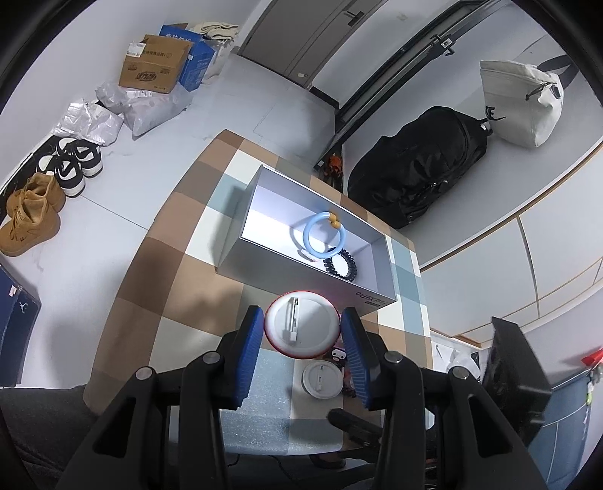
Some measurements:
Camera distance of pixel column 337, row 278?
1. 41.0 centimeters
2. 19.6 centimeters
2
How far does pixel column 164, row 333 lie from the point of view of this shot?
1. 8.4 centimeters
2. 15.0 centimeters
2
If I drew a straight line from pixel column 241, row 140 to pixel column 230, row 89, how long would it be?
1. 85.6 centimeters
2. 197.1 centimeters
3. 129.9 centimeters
3
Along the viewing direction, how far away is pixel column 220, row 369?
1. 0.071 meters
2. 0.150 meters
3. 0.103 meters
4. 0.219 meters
1
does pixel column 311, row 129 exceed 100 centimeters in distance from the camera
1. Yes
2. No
1
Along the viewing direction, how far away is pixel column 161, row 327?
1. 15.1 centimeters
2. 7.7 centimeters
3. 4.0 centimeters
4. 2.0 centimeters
1
